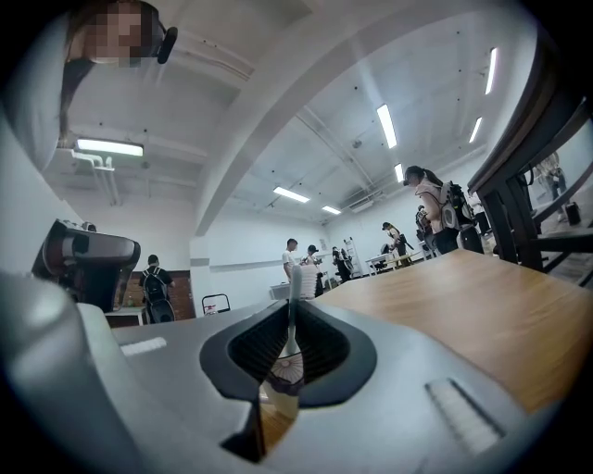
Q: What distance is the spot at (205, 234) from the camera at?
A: about 240.1 centimetres
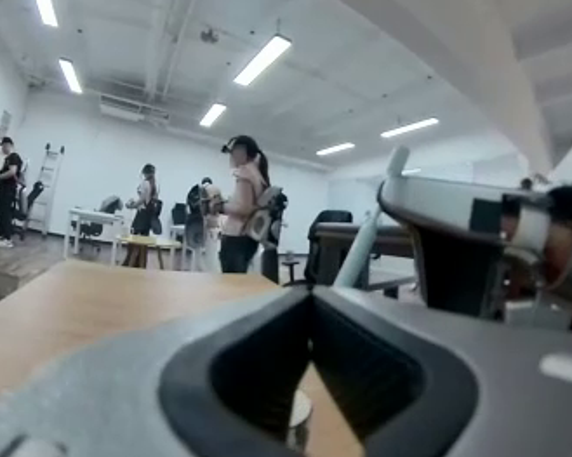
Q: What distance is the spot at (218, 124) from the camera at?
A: about 475.9 centimetres
